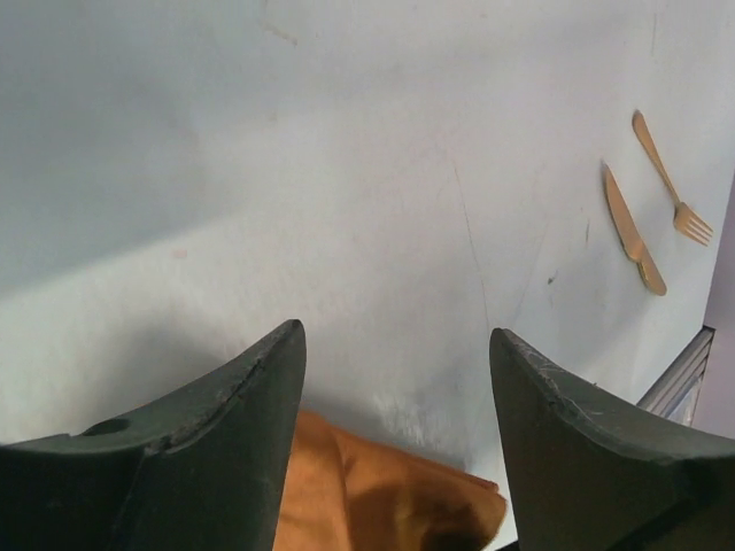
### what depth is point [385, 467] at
0.243 m

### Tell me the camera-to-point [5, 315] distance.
0.140 m

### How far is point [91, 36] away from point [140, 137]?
0.027 m

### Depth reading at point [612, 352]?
0.442 m

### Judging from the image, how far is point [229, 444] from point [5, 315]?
0.095 m

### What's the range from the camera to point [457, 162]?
0.235 m

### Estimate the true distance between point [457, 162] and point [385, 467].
0.154 m

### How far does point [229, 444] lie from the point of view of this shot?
0.085 m

